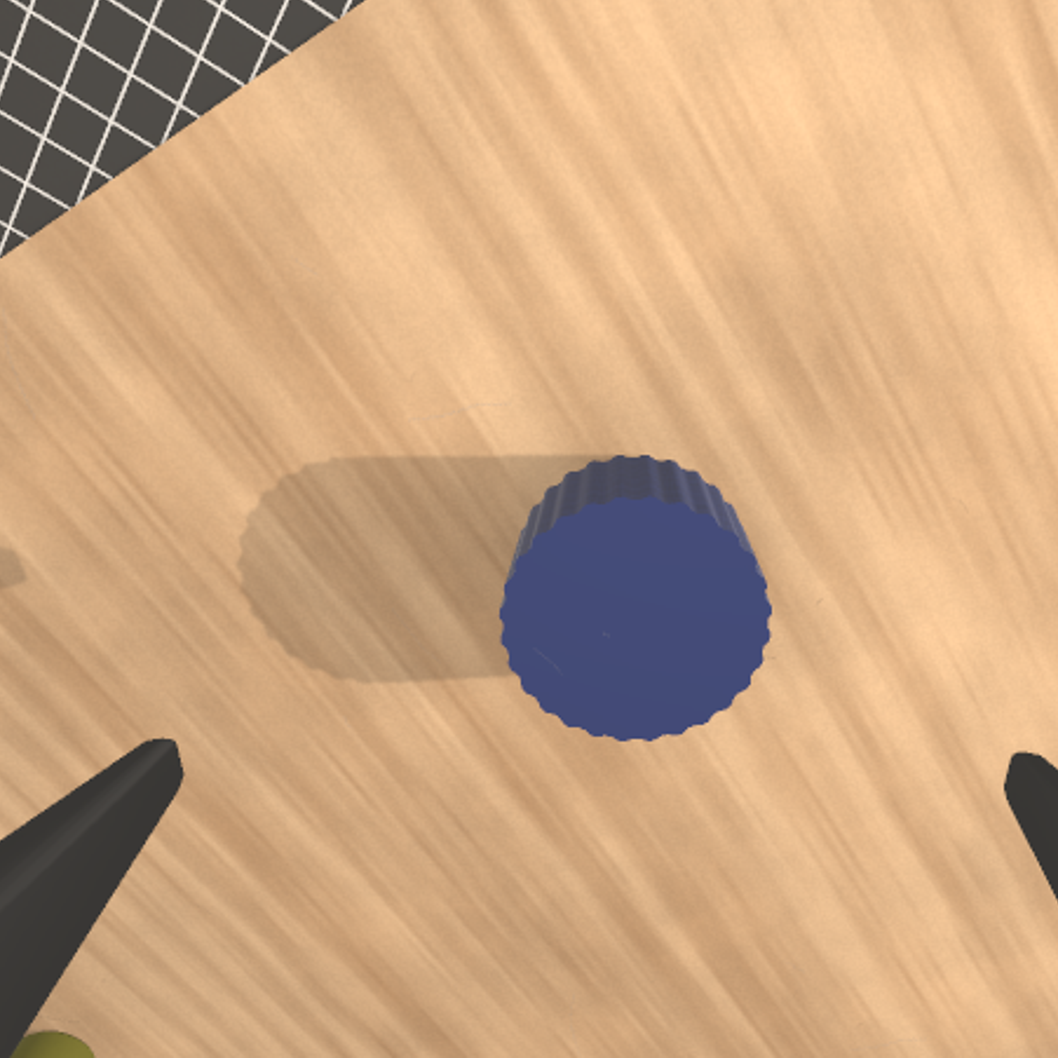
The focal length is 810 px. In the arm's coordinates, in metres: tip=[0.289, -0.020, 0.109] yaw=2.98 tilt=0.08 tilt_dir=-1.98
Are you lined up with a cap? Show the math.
Cap: pixel (634, 601)
Where the gripper would land: (602, 593)
Offset right in the picture ~ 0.006 m
Offset up in the picture ~ -0.001 m
Picture right, in the arm's axes = (cos(yaw), sin(yaw)) = (cos(2.98), sin(2.98)) = (-0.987, 0.161)
Picture up, in the arm's axes = (-sin(yaw), cos(yaw)) = (-0.161, -0.987)
Move = offset right * picture right + offset up * picture up = 0.006 * (-0.987, 0.161) + (-0.001) * (-0.161, -0.987) = (-0.006, 0.002) m
Target = tip + move = (0.289, -0.020) + (-0.006, 0.002) = (0.283, -0.018) m
Length of the move = sqrt((-0.006)**2 + 0.002**2) = 0.006 m
Lined up (within 0.02 m)? 0.006 < 0.02, so yes
